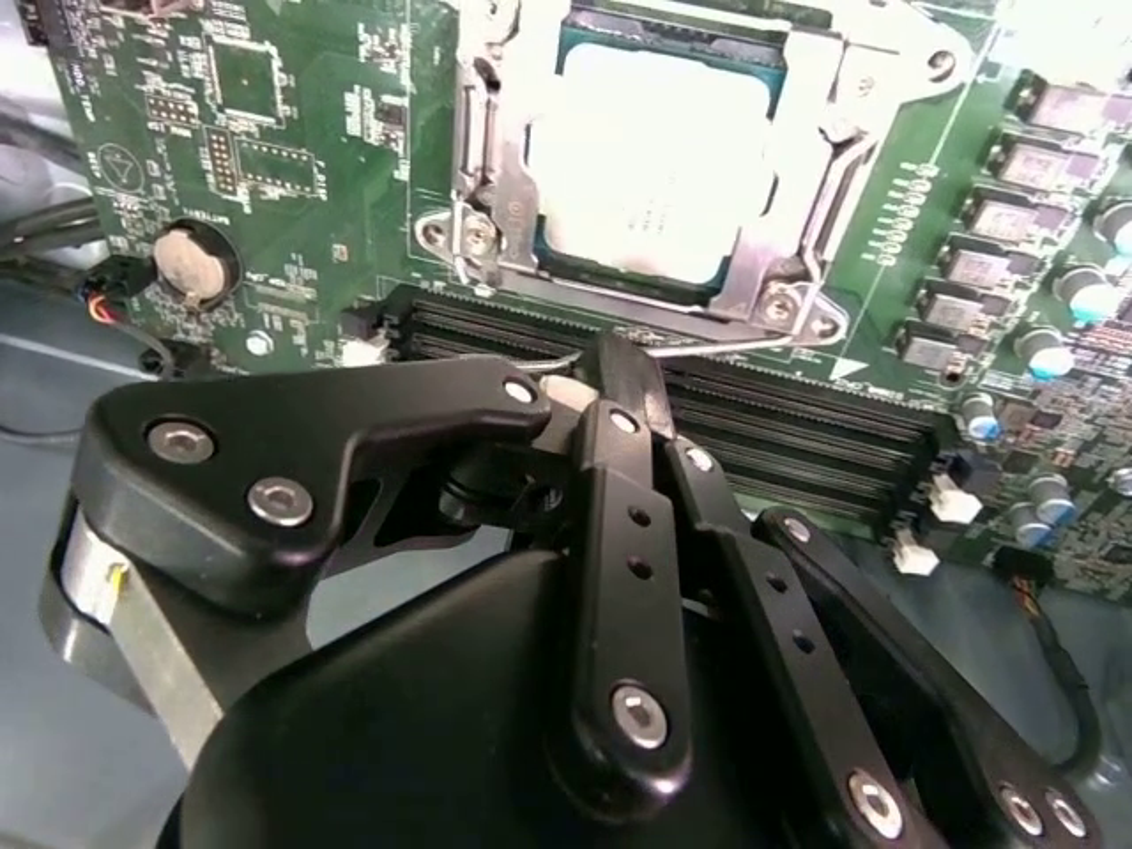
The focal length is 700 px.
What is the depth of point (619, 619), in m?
0.075
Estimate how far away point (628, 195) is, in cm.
14.5
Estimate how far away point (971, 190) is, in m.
0.137
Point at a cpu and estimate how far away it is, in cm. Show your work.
Location: (644, 167)
Edge pixels: (532, 141), (768, 186)
Apparent size = sqrt((768 - 532)**2 + (186 - 141)**2) = 240 px
Physical size ~ 4.9 cm
Distance = focal length * physical size / apparent size = 700 * 4.9 / 240 = 14.3 cm
